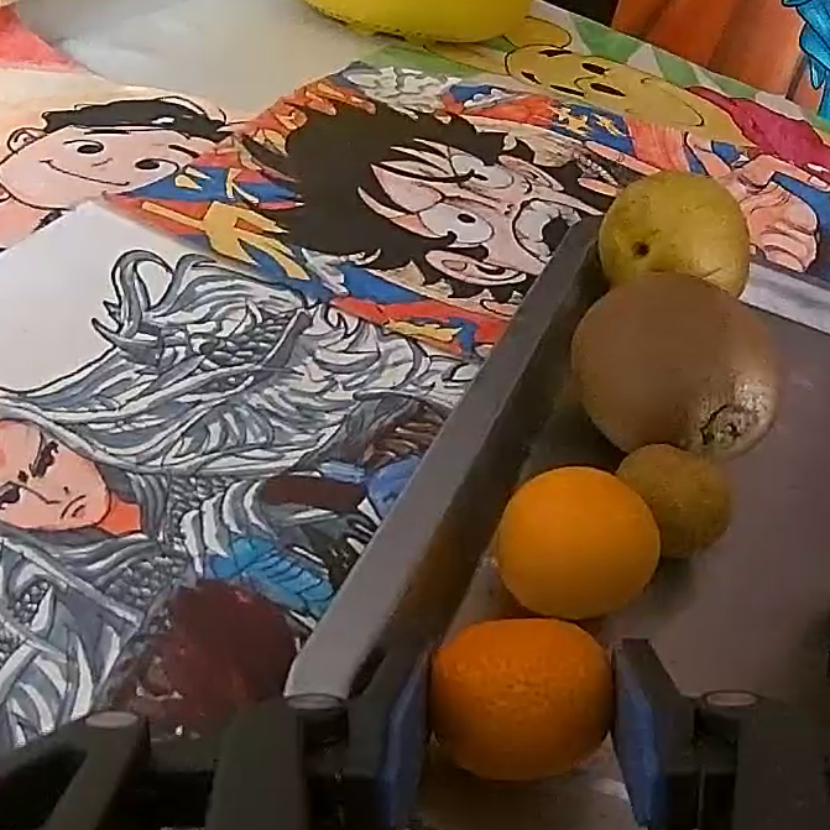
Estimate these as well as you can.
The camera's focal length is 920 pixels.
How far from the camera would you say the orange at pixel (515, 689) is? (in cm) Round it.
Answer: 13 cm.
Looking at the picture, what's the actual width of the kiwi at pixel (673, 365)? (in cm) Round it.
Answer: 5 cm.
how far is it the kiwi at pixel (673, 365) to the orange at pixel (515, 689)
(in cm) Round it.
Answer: 12 cm.
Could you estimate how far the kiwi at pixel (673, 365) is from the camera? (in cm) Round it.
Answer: 23 cm.
